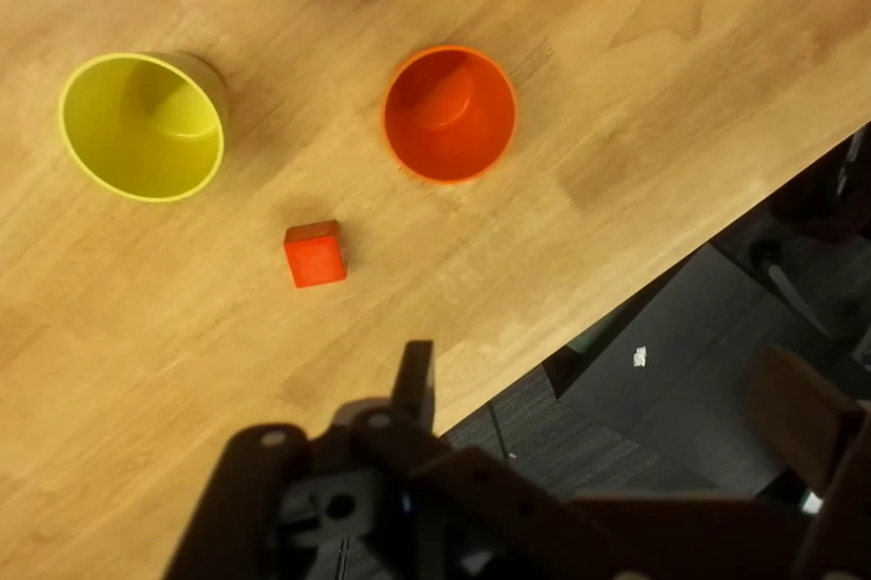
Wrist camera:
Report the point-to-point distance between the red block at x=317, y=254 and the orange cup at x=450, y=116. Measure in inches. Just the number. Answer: 5
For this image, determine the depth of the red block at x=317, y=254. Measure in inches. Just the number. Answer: 16
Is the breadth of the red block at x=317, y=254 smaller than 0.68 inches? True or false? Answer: false
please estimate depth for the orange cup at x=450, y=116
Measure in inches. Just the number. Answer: 16
